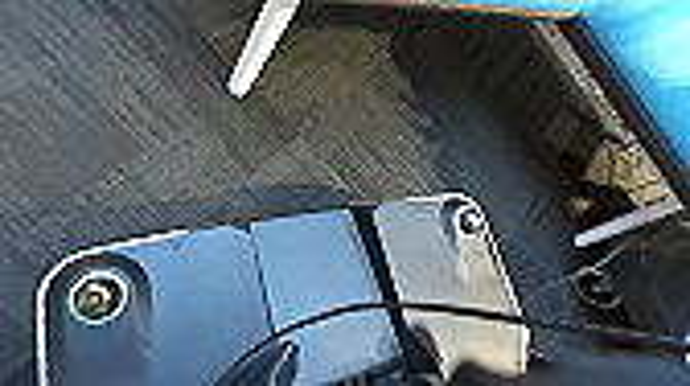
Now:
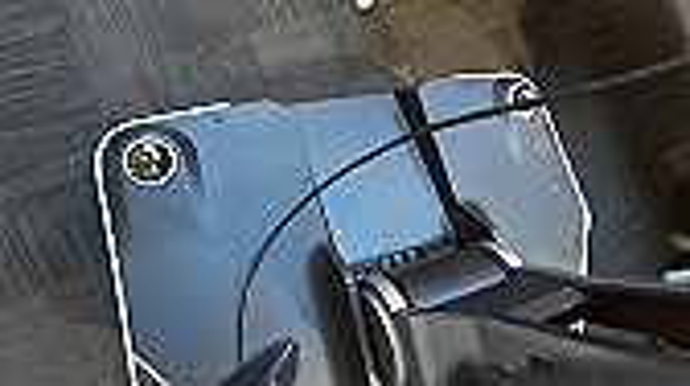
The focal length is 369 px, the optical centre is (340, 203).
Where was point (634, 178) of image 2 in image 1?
[529, 169]
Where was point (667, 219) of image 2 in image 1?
[564, 194]
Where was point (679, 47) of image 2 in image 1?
[529, 39]
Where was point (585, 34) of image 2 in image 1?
[452, 53]
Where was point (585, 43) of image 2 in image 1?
[454, 61]
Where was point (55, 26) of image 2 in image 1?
out of view
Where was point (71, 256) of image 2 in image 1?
out of view
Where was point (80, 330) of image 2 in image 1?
out of view
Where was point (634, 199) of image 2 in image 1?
[534, 187]
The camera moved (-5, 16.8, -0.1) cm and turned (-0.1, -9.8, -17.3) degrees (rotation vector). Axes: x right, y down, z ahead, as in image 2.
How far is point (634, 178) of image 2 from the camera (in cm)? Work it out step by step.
Same point in image 1: (529, 169)
Lens distortion: small
Without the rotation = (529, 169) rotated by (0.1, 9.8, 17.3) degrees = (618, 239)
Parallax in y = 239 - 178 = 61 px
Pixels from centre = 239 - 203 = 36 px
Depth = (focal length * move down - pixels from centre * move ahead) / parallax = (369 * 16.8 - 36 * (-0.1)) / 61 = (6199.2 - (-3.6)) / 61 = 6202.8 / 61 = 101.7 cm
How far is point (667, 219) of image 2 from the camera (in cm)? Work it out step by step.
Same point in image 1: (564, 194)
Lens distortion: small
Without the rotation = (564, 194) rotated by (0.1, 9.8, 17.3) degrees = (652, 278)
Parallax in y = 278 - 219 = 59 px
Pixels from centre = 278 - 203 = 75 px
Depth = (focal length * move down - pixels from centre * move ahead) / parallax = (369 * 16.8 - 75 * (-0.1)) / 59 = (6199.2 - (-7.5)) / 59 = 6206.7 / 59 = 105.2 cm
